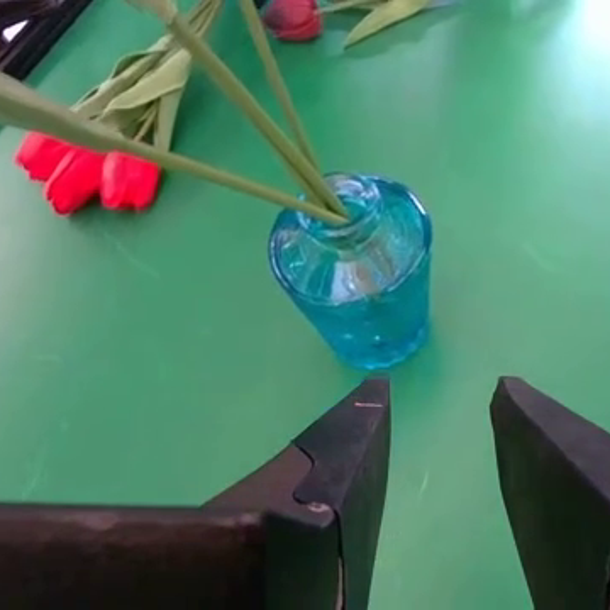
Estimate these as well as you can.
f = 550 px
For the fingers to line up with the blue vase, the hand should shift 2.2 centimeters left.
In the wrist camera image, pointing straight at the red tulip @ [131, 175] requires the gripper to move up.
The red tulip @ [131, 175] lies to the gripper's left.
